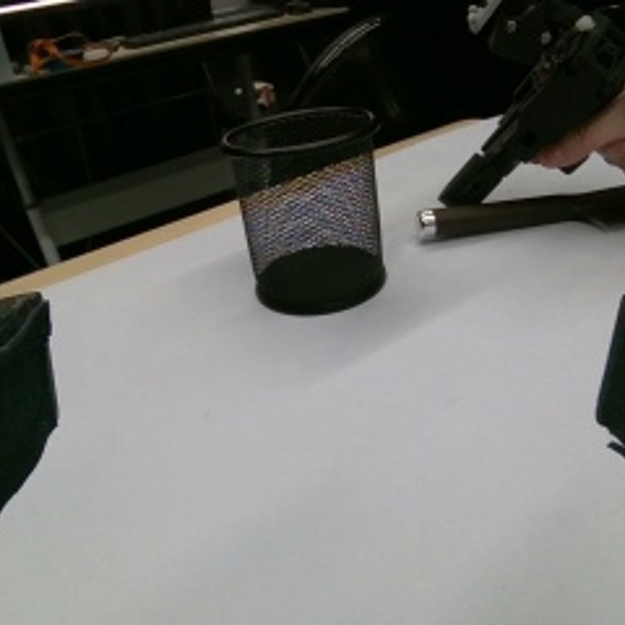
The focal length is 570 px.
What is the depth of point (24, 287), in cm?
43.6
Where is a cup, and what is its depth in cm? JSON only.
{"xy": [300, 152], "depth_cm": 28.0}
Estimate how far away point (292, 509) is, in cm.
20.7
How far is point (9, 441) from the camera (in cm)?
7.9
